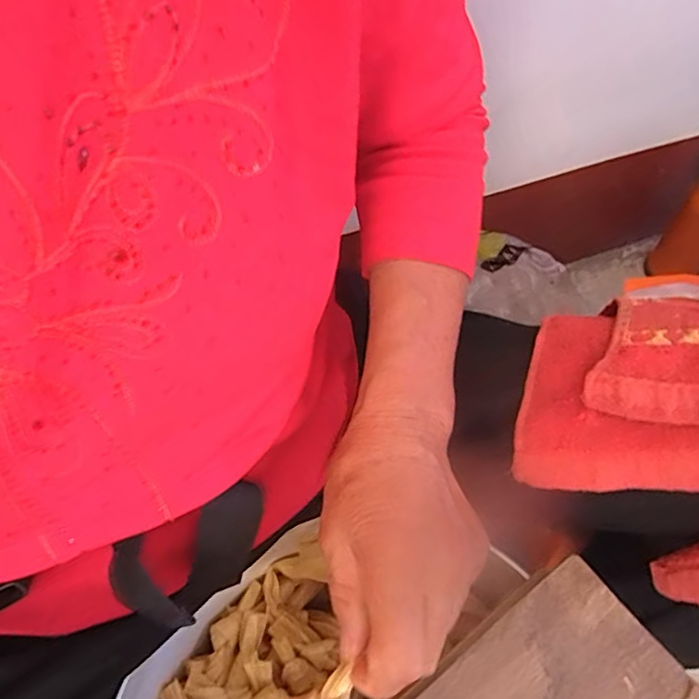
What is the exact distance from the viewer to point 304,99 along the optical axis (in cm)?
20.9

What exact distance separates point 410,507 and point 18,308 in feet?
0.564

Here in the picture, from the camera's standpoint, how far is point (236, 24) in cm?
17.3

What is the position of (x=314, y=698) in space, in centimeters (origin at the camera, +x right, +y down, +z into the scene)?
(-1.6, 16.1, 25.4)

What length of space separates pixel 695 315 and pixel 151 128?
29.2cm

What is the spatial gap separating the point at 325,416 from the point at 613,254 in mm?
695

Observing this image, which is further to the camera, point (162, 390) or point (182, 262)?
point (162, 390)

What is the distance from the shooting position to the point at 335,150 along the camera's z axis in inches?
8.96

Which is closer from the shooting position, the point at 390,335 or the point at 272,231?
the point at 272,231

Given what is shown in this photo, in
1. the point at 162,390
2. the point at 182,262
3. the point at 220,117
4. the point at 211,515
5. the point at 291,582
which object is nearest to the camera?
the point at 220,117

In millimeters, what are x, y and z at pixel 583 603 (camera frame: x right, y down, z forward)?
(142, 154, 332)

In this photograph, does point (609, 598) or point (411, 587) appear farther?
point (609, 598)

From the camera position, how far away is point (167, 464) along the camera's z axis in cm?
25.4

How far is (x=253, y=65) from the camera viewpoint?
0.182 m

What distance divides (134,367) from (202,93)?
104 mm

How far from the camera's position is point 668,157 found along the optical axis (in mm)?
798

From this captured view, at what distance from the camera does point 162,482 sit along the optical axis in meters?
0.255

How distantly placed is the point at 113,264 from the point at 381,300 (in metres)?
0.147

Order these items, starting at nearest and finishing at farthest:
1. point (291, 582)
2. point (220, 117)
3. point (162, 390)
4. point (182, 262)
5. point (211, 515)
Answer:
1. point (220, 117)
2. point (182, 262)
3. point (162, 390)
4. point (211, 515)
5. point (291, 582)

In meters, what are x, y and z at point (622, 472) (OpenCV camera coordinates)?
(0.147, 0.066, 0.298)

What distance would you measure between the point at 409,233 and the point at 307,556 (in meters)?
0.237

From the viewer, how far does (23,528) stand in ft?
0.782

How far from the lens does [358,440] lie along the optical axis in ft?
0.902
